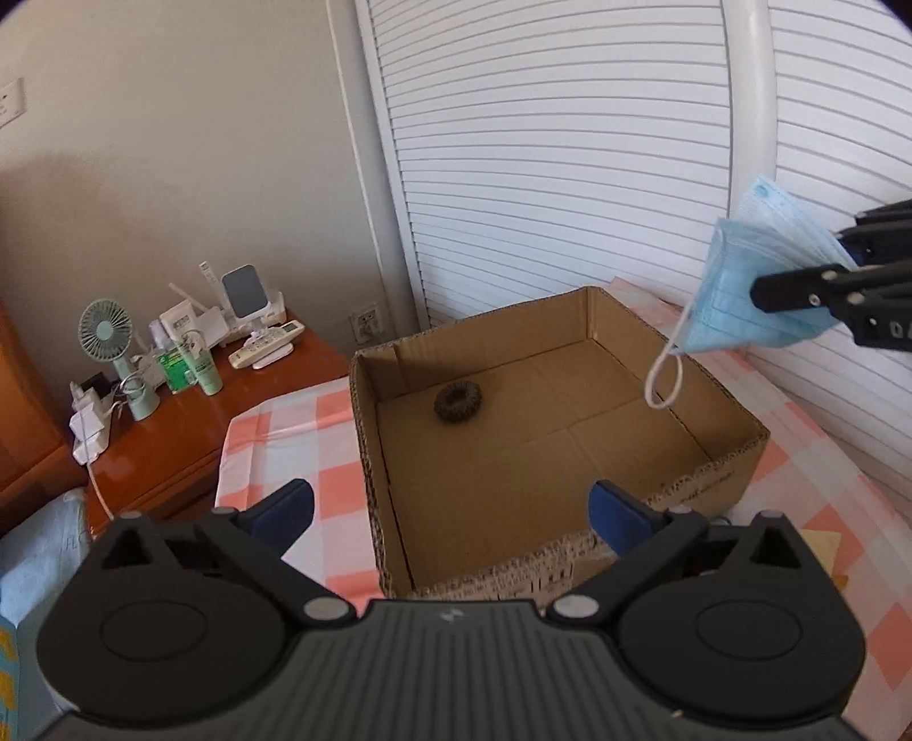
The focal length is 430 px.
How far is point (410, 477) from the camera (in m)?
0.332
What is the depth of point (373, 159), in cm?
87.7
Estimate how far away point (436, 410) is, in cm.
38.0
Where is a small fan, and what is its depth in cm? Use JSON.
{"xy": [110, 336], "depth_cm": 52.8}
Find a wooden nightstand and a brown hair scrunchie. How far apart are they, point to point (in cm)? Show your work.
Wooden nightstand: at (171, 443), depth: about 52.7 cm
Brown hair scrunchie: at (458, 402), depth: about 38.4 cm
Difference in the image plane: about 42.7 cm
Depth difference = 52.7 - 38.4 = 14.3 cm
Distance = sqrt(difference in the image plane^2 + depth difference^2) = sqrt(42.7^2 + 14.3^2) = 45.0 cm
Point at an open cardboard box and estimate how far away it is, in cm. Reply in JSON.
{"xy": [736, 455], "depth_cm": 21.2}
